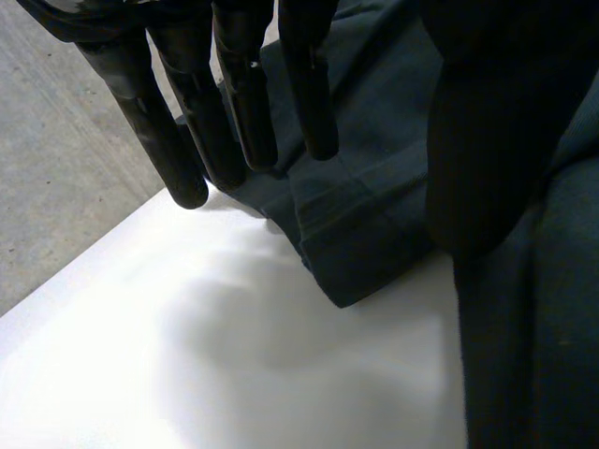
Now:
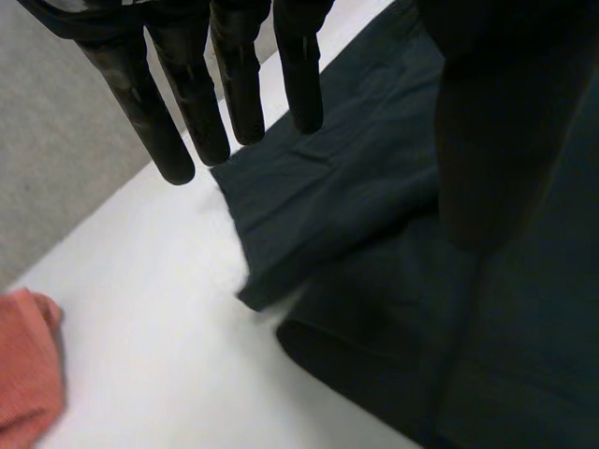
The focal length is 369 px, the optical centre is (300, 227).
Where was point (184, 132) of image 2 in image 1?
hidden
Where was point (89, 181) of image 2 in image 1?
[33, 241]
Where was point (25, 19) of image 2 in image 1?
out of view
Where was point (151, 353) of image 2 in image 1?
out of view
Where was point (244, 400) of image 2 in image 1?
out of view
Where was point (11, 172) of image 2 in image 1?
out of view
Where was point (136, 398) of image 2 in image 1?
out of view
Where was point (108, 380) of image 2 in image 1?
out of view
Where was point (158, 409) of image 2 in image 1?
out of view
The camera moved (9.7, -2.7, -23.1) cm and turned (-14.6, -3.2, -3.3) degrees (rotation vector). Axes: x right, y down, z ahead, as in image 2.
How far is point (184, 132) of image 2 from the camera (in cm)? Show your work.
Match in image 1: hidden, so can't triangulate
Depth by eye ≈ 73.0 cm
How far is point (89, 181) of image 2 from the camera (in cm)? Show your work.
Match in image 1: (33, 241)
Lens distortion: small
Without the rotation = (33, 241) rotated by (14.6, 3.2, 3.3) degrees = (59, 132)
Shift in y = 132 − 181 = -49 px
Pixels from centre = 132 − 227 = -95 px
Depth = (focal length × move down − pixels from centre × move ahead) / shift = (369 × (-2.7) − (-95) × (-23.1)) / (-49) = (-996.3 − 2194.5) / (-49) = -3190.8 / (-49) = 65.1 cm
